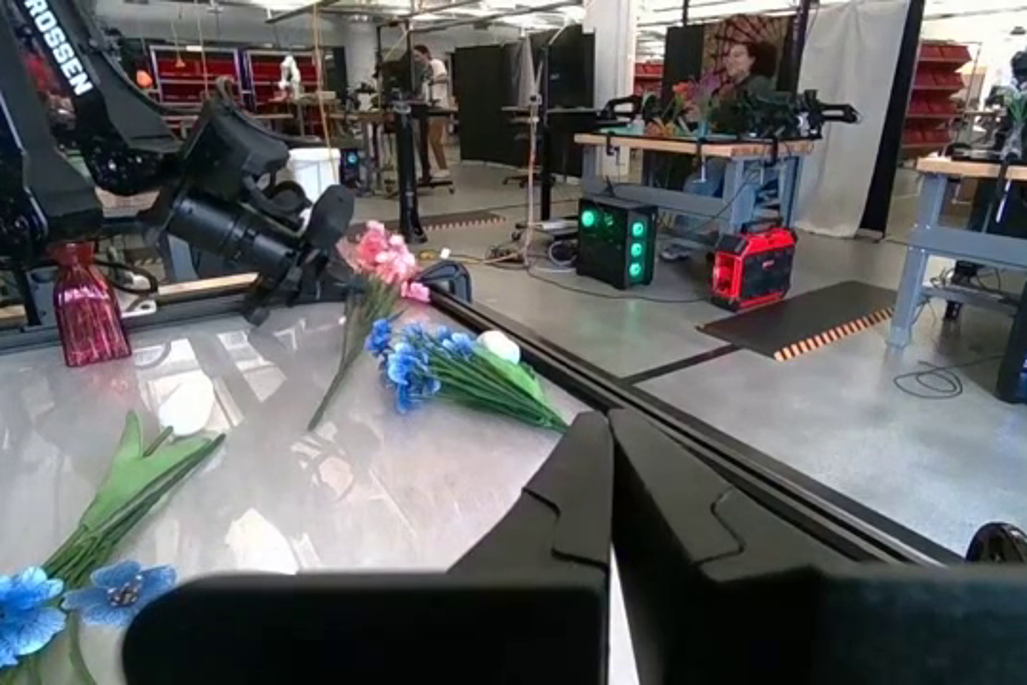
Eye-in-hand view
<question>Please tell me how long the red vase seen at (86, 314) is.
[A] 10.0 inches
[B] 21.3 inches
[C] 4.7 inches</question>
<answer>C</answer>
